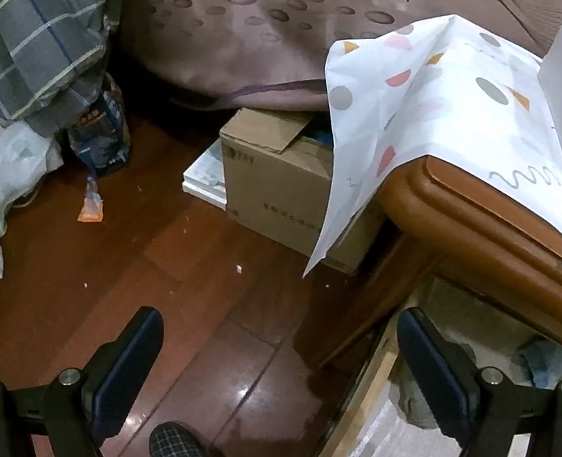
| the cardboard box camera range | 0.510 metres |
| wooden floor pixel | <77, 311> |
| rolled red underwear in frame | N |
